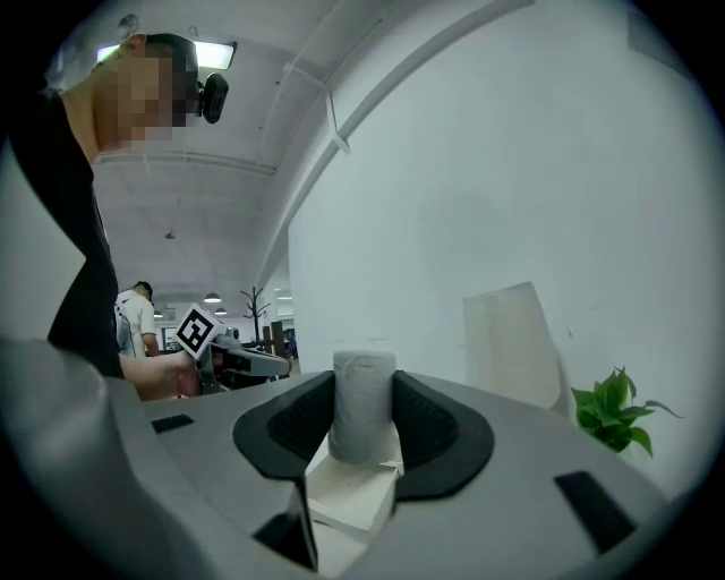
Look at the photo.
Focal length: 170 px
Prompt: From the camera's viewpoint, is the surface at column 384, row 377 closer in than the surface at column 297, row 210?
Response: yes

Prompt: Distance of the cylinder located at column 364, row 400 from the lens?
Response: The cylinder located at column 364, row 400 has a depth from the camera of 94 mm.

Prompt: So how much further back is the surface at column 220, row 255 than the surface at column 511, row 297, then?
Response: The distance from the camera to the surface at column 220, row 255 minus the distance to the surface at column 511, row 297 comes out to 4106 mm.

Prompt: how far away is the surface at column 372, row 220 from the camera in this shot
Response: The distance from the camera to the surface at column 372, row 220 is 657 mm.

Prompt: What's the distance to the surface at column 351, row 145 from the camera position?
Response: From the look of it, the surface at column 351, row 145 is 772 mm from the camera.

Prompt: At what distance from the camera does the surface at column 374, row 162 appear?
Response: The camera is separated from the surface at column 374, row 162 by 641 mm.

Prompt: Please determine how far apart the cylinder located at column 364, row 400 and the surface at column 297, row 210 are.
Response: The 3D distance between the cylinder located at column 364, row 400 and the surface at column 297, row 210 comes to 1627 mm.

